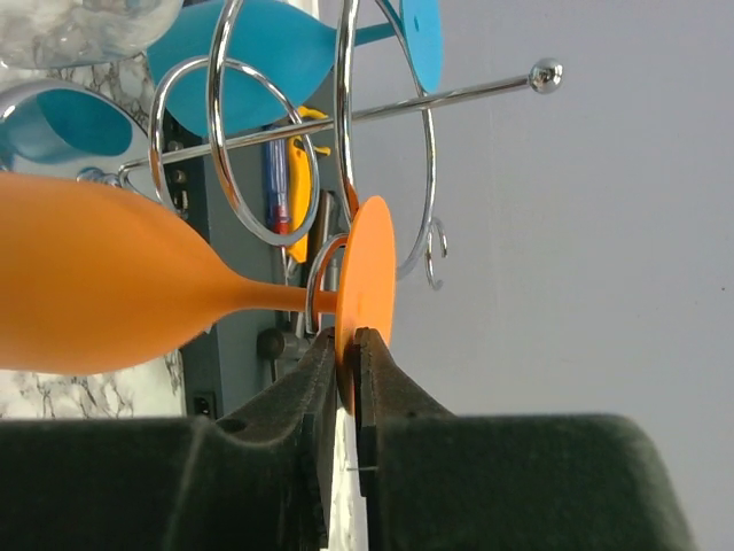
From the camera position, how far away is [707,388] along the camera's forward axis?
53.7cm

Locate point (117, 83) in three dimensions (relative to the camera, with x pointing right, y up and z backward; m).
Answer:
(-0.194, 0.150, -0.342)

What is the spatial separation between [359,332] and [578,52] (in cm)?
58.4

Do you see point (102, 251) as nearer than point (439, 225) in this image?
Yes

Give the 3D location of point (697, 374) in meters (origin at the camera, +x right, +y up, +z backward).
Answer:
(0.398, -0.117, -0.540)

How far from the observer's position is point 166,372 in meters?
0.38

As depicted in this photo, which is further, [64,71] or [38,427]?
[64,71]

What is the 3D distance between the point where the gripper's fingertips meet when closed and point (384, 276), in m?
0.04

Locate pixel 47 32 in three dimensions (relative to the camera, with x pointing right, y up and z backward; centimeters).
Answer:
(-12.7, 9.7, -17.5)

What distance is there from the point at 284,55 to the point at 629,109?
0.47 metres

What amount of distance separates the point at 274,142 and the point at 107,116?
157 mm

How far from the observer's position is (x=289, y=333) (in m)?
0.43

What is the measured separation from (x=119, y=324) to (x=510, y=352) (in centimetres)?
55.0

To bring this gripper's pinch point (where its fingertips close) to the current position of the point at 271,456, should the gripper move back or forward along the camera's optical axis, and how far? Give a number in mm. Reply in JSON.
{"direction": "back", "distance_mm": 105}

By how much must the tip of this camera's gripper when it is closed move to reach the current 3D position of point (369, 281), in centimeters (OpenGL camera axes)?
(0.6, 1.8, -0.9)

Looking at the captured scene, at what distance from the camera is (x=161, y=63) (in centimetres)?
27.0

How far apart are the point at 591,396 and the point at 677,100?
1.242ft

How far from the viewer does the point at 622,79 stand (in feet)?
1.80

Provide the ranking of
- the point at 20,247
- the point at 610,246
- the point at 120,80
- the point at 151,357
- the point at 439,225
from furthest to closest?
the point at 439,225 → the point at 610,246 → the point at 120,80 → the point at 151,357 → the point at 20,247

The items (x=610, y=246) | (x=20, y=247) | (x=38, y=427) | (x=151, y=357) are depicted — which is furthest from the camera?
(x=610, y=246)

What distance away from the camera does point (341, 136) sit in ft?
0.47

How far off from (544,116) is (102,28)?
0.54 meters

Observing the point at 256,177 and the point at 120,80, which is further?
the point at 256,177

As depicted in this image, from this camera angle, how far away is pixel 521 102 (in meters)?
0.59

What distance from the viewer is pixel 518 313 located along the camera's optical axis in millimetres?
611

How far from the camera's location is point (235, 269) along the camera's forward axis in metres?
0.40

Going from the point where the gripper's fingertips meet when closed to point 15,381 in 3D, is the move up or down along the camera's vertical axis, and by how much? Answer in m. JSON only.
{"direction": "down", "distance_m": 0.043}
